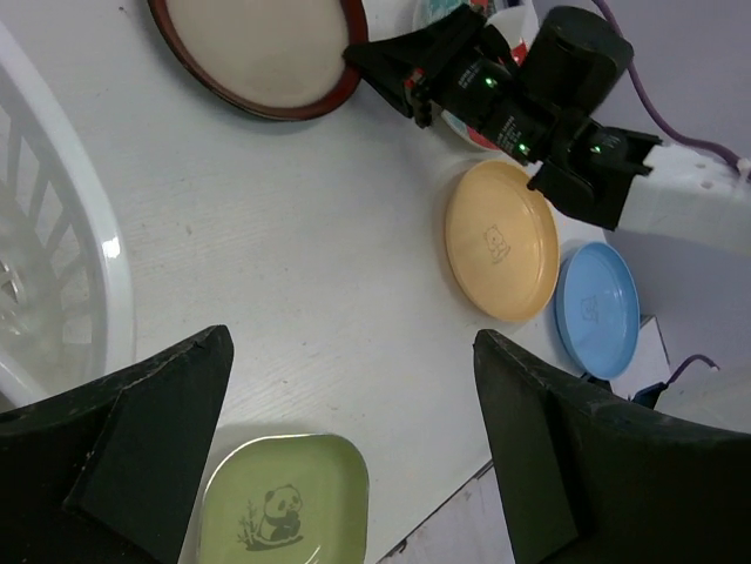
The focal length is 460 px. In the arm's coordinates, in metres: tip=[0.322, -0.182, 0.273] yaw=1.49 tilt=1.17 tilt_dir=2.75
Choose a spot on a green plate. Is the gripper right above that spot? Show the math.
Green plate: pixel (285, 502)
Going straight down, the gripper lands at: (168, 356)
Offset right in the image: about 0.104 m
Offset up in the image: about -0.121 m
Image right, in the arm's axes = (cos(yaw), sin(yaw)) = (cos(1.49), sin(1.49)) = (0.081, 0.997)
Image up, in the arm's axes = (-sin(yaw), cos(yaw)) = (-0.997, 0.081)
Move = offset right * image right + offset up * image up = 0.104 * (0.081, 0.997) + (-0.121) * (-0.997, 0.081) = (0.129, 0.094) m
Goal = tip + move = (0.322, -0.182) + (0.129, 0.094) = (0.451, -0.088) m
Length of the move = sqrt(0.129^2 + 0.094^2) = 0.160 m
Lined up (within 0.02 m)? 0.160 >= 0.02, so no
